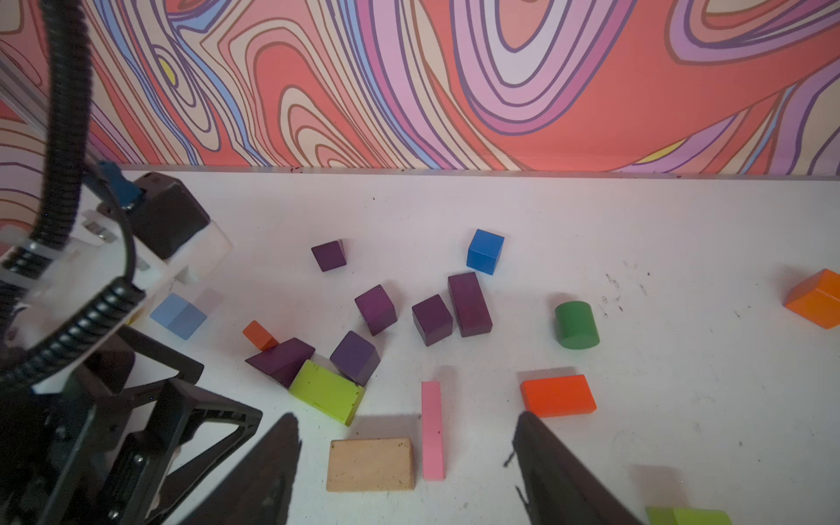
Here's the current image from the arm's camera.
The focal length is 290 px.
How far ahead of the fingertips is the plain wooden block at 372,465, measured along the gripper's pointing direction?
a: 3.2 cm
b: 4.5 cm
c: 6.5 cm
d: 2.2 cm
c: 6.5 cm
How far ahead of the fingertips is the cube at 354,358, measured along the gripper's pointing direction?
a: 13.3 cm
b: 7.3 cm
a: 13.3 cm
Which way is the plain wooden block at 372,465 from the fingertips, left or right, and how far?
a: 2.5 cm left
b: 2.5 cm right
a: 2.5 cm left
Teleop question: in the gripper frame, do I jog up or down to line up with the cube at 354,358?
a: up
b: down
b: down
